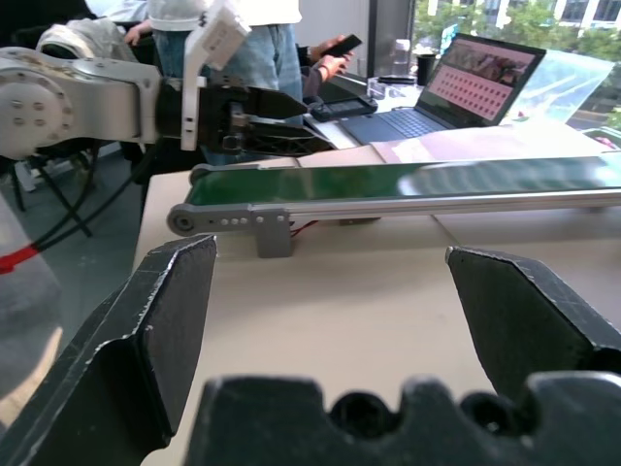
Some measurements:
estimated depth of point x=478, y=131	0.730 m
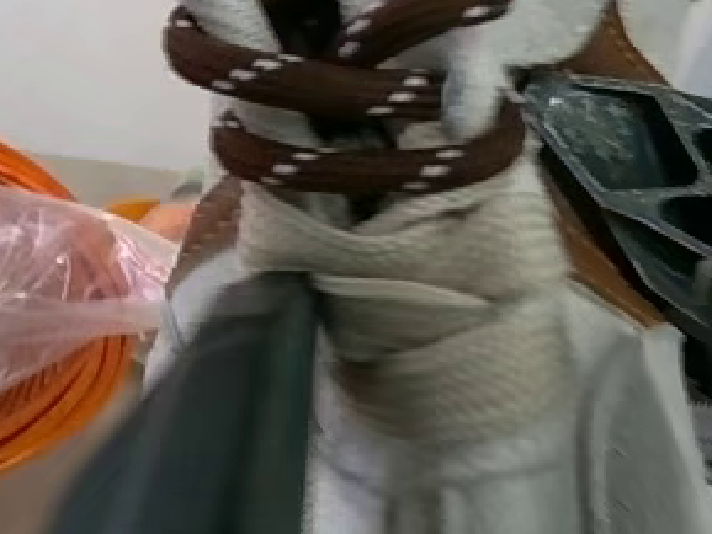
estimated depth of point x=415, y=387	0.101 m
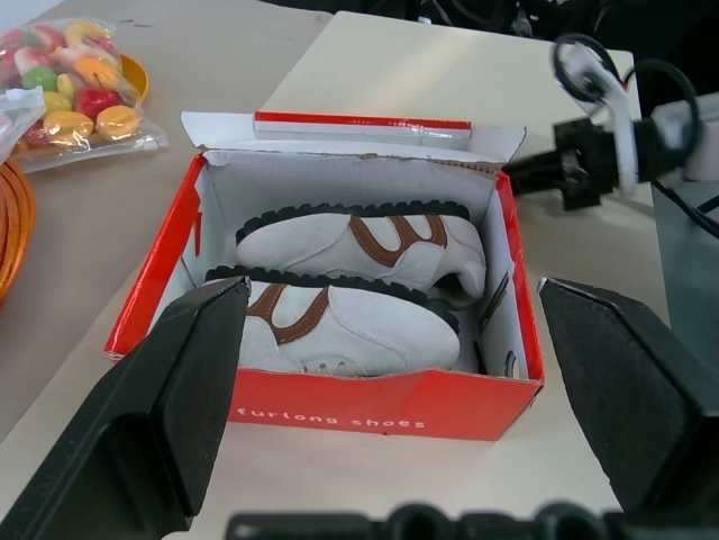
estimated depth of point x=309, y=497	0.234 m
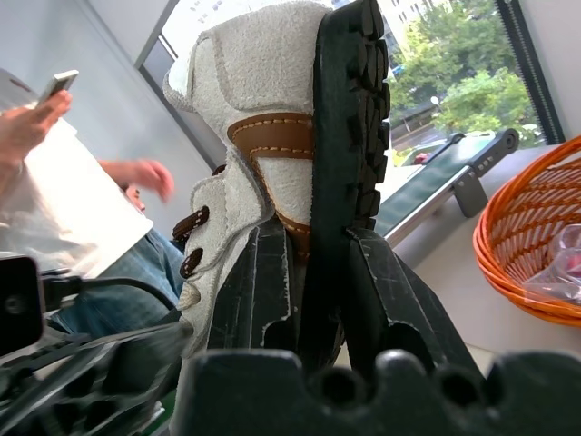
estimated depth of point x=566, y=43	0.630 m
